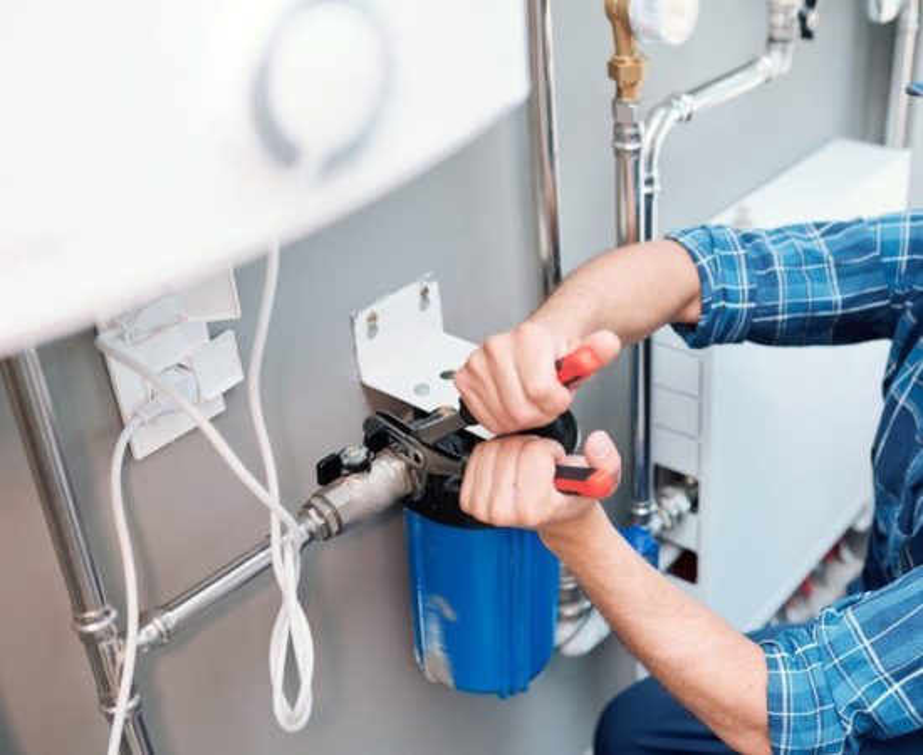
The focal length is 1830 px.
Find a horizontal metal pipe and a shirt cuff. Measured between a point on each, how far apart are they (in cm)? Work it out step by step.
Horizontal metal pipe: at (259, 559), depth ≈ 151.3 cm
Shirt cuff: at (717, 286), depth ≈ 174.6 cm
Offset in the image plane ≈ 47.5 cm
Depth offset = 174.6 - 151.3 = 23.3 cm
Distance = sqrt(offset in the image plane^2 + depth offset^2) = sqrt(47.5^2 + 23.3^2) = 52.9 cm
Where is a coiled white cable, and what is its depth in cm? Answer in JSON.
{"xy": [282, 544], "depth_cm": 149.8}
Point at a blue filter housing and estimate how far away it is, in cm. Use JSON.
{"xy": [480, 604], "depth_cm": 168.9}
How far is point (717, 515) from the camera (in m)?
2.05
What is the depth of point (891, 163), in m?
2.20
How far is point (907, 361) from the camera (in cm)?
173.7
